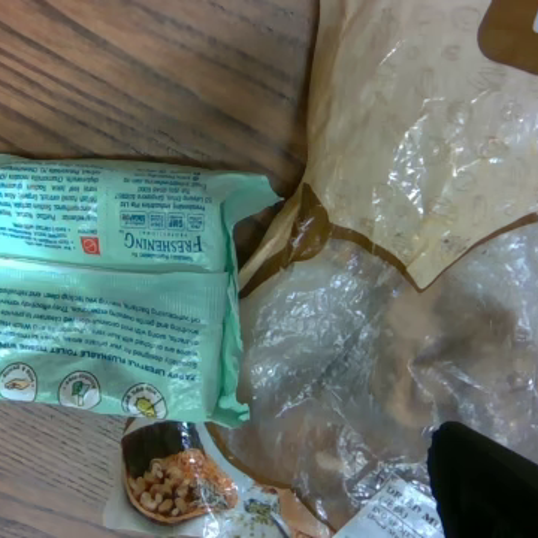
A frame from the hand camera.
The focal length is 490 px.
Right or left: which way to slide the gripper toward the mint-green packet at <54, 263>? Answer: Left, no doubt.
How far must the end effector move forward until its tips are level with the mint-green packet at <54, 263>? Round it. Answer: 2 inches along the approach axis.
